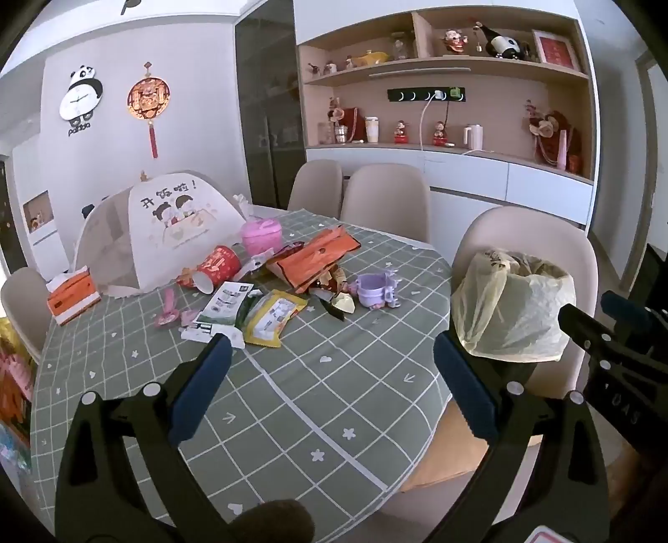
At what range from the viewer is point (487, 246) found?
0.501m

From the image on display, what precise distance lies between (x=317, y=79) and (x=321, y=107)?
0.248 m

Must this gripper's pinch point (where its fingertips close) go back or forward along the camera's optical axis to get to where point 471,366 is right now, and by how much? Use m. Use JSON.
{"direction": "back", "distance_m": 0.052}

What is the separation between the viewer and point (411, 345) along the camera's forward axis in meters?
0.326

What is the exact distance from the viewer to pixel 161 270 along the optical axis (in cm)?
51.8

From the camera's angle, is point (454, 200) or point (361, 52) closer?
point (454, 200)

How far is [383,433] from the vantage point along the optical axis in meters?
0.221

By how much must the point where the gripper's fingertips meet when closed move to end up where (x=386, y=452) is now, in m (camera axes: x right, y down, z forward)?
(0.055, 0.151, 0.073)

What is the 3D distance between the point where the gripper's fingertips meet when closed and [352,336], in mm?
230

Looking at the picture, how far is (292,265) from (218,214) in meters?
0.385

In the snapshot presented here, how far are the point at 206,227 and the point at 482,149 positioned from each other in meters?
1.352

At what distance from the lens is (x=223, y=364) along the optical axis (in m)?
0.098

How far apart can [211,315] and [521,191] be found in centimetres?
119.1

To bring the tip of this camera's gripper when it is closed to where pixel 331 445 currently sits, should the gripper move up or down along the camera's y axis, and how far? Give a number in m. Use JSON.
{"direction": "down", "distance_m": 0.143}

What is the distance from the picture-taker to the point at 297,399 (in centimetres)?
26.4

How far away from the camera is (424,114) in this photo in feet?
4.101

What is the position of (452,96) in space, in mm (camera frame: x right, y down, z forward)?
(658, -926, 1057)

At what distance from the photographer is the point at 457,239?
116.7cm

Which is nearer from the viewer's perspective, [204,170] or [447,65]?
[447,65]

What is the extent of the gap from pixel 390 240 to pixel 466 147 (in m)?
0.908

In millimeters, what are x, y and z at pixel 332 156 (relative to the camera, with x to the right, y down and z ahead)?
(6, -687, 1491)

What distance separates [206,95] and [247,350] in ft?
7.559

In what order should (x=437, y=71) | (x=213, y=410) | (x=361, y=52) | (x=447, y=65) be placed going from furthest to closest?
1. (x=361, y=52)
2. (x=437, y=71)
3. (x=447, y=65)
4. (x=213, y=410)

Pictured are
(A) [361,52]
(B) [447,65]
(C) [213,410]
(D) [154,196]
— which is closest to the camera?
(C) [213,410]

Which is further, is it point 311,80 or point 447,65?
point 311,80

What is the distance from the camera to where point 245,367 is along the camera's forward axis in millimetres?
306

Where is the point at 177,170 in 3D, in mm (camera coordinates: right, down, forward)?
(-1295, -811, 1763)
